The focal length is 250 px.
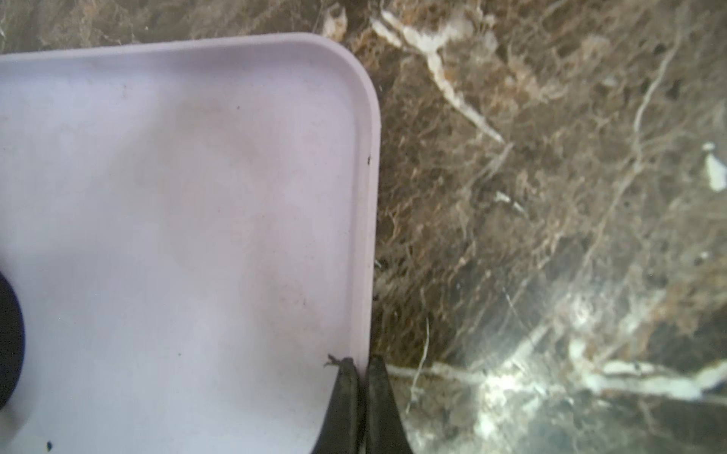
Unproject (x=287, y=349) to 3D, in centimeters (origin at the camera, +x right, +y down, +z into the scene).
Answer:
(-3.0, 4.7, 10.2)

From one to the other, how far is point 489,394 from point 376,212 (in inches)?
3.03

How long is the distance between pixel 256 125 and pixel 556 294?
13.3 centimetres

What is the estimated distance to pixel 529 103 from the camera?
0.095 metres

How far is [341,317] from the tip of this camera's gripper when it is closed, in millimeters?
19

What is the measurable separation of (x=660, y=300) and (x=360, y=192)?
0.110 m

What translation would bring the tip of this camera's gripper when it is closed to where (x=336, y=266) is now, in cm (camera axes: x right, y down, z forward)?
(-1.0, -3.5, 0.7)

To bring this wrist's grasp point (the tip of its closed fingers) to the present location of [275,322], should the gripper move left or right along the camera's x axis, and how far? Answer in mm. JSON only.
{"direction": "left", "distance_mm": 35}

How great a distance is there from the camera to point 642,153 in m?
0.088

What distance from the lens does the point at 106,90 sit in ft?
0.394

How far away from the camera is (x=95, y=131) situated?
11.9 cm

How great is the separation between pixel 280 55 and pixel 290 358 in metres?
0.117

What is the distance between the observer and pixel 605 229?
90 millimetres

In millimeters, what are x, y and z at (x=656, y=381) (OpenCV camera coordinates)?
(99, 50, 86)

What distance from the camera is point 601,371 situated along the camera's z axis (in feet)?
0.291

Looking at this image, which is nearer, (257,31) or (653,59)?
(653,59)

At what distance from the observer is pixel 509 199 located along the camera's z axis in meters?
0.095

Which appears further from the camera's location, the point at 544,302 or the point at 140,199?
the point at 140,199

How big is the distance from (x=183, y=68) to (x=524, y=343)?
0.583 ft

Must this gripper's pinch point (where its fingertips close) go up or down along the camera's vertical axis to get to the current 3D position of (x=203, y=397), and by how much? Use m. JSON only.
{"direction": "down", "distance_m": 0.017}

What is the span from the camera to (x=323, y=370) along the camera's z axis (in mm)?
99

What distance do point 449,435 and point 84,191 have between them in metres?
0.186

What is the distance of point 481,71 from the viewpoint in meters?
0.098

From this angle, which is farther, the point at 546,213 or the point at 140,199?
the point at 140,199

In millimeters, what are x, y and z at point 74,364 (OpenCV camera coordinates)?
(-129, 58, 113)
